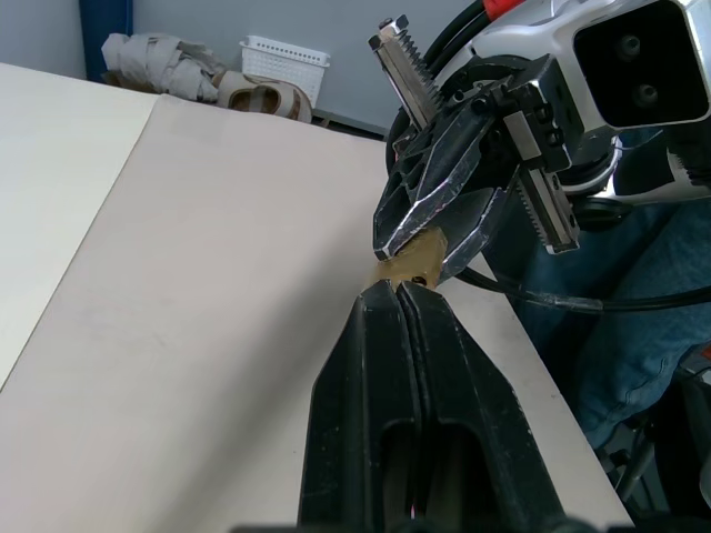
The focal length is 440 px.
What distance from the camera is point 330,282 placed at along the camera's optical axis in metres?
0.37

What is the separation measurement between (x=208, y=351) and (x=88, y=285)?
9.9 cm

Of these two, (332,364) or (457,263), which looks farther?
(457,263)

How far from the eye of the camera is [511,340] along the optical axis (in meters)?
0.39

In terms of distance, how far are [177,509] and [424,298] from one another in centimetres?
19.8

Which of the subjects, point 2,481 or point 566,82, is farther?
point 2,481

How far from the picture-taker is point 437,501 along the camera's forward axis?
0.06 m

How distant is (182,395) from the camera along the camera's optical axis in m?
0.26

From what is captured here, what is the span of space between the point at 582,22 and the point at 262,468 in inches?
9.76

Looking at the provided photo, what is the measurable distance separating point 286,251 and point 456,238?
0.27 meters

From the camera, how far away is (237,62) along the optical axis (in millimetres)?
1250

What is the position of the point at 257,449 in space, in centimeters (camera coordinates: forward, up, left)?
(24.4, -10.2, 5.6)

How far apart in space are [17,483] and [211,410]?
0.304 ft

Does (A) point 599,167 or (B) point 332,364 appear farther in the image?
(A) point 599,167

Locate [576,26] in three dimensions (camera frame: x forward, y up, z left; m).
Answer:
(0.149, 0.084, -0.076)

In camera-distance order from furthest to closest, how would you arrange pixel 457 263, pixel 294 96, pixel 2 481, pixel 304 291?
pixel 294 96
pixel 304 291
pixel 2 481
pixel 457 263

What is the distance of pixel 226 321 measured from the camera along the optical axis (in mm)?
309

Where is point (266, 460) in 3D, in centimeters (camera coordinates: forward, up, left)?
(24.0, -10.6, 5.0)

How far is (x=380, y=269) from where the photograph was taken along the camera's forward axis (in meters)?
0.12

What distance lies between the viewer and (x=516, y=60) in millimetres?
169

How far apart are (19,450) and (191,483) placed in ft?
0.28

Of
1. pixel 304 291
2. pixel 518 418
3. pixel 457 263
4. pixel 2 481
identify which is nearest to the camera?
pixel 518 418

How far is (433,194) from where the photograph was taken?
12.8 cm
